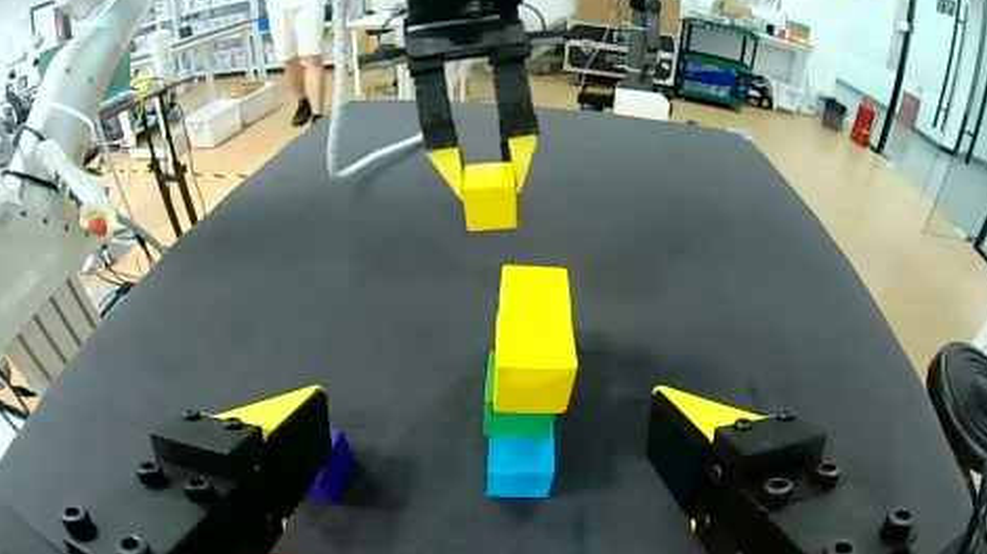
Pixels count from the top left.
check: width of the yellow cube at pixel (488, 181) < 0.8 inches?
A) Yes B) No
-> B
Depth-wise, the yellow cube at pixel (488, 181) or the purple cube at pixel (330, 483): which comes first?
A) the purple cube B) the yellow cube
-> A
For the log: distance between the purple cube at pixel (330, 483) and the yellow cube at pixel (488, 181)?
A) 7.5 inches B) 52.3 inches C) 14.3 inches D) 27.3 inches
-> A
